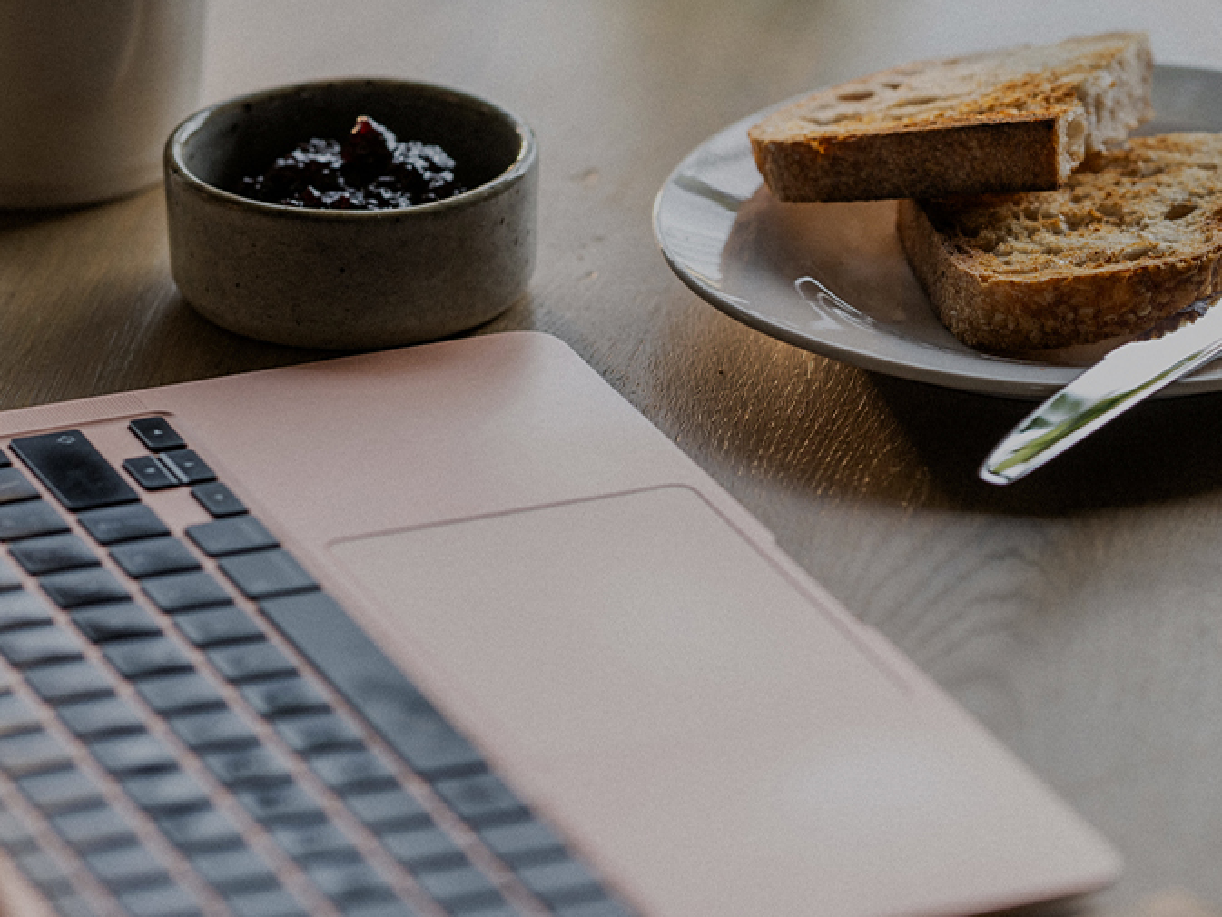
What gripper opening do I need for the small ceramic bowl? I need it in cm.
About 7.9 cm
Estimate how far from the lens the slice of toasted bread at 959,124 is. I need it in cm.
About 76.6 cm
